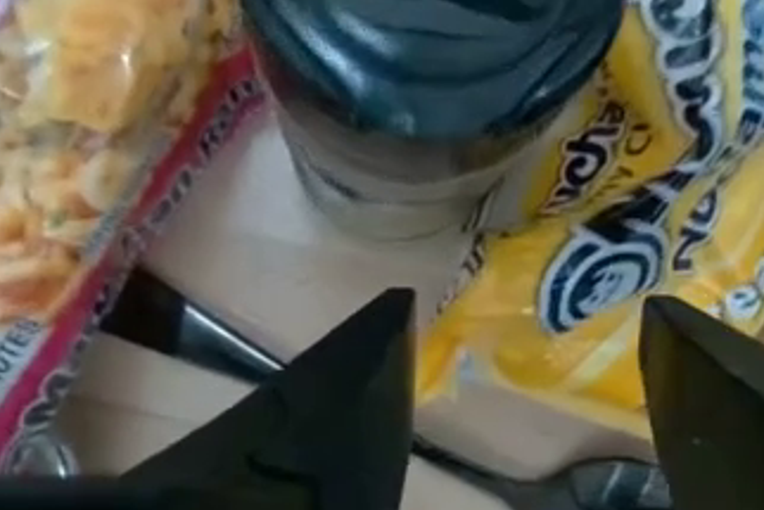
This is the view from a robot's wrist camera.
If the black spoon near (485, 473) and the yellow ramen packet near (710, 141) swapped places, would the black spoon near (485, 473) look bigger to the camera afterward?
Yes.
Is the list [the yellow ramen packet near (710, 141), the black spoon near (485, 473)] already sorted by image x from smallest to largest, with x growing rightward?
No.
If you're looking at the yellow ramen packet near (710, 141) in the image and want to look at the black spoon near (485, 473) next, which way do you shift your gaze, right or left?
Left.
